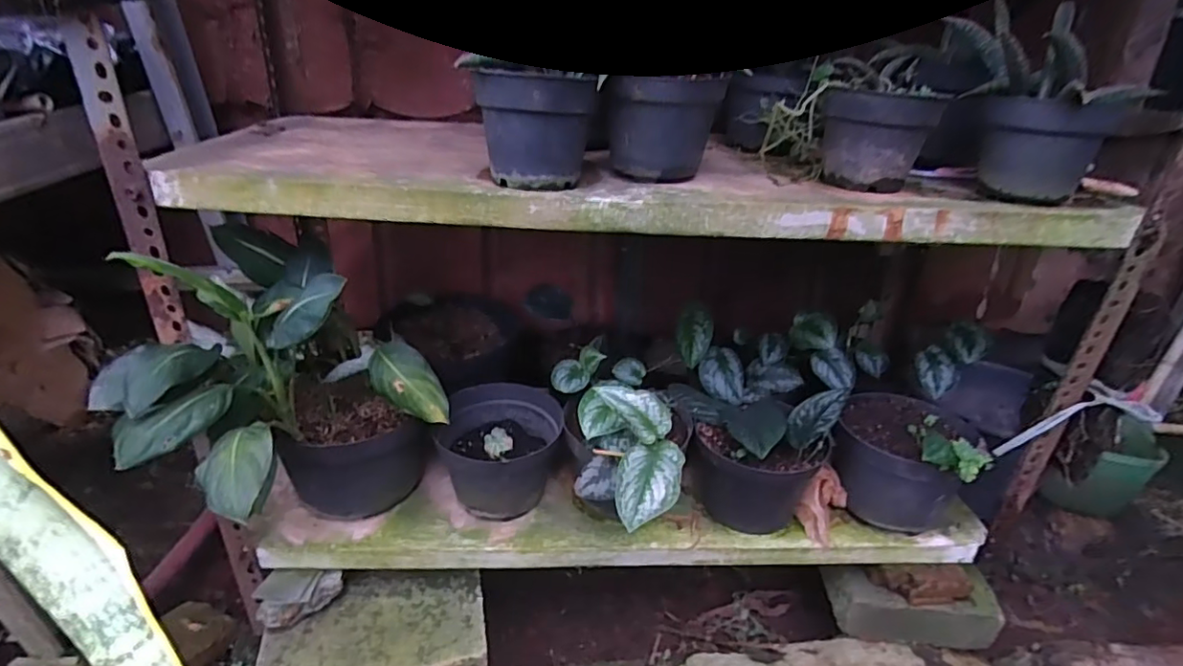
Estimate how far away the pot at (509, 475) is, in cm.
77.7
